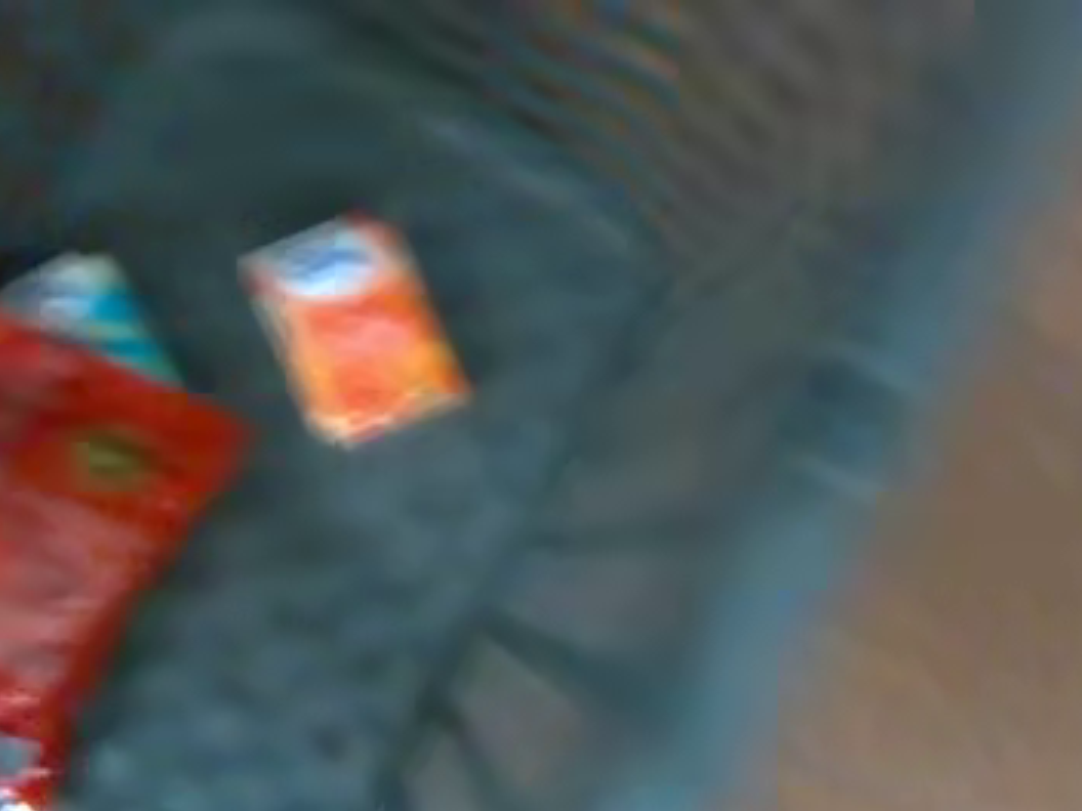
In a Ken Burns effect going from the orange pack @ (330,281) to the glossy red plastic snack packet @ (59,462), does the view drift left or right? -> left
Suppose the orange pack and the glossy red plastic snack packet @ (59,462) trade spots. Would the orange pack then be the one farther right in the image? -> no
